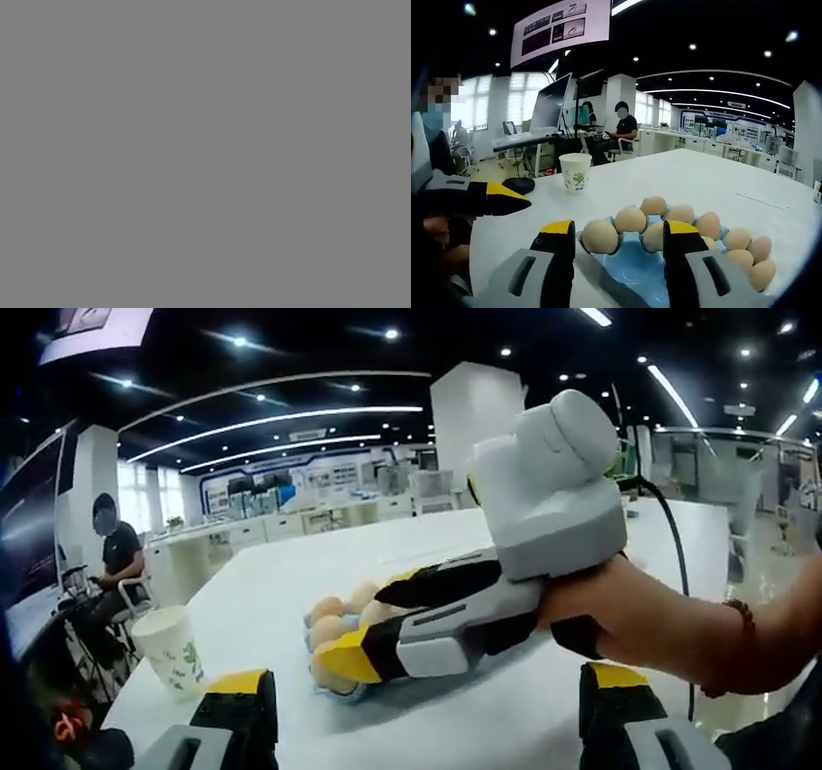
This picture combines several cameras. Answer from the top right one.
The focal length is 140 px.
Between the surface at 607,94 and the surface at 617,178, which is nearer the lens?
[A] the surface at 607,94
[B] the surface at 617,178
[B]
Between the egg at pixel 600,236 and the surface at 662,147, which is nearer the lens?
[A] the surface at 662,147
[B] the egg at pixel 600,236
[B]
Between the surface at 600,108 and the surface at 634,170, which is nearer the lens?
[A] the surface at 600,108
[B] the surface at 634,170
[B]
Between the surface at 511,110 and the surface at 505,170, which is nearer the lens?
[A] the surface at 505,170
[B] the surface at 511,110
[A]
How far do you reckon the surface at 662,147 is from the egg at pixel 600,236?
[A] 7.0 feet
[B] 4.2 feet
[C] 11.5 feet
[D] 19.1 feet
[C]
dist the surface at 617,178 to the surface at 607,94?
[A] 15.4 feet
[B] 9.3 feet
[A]
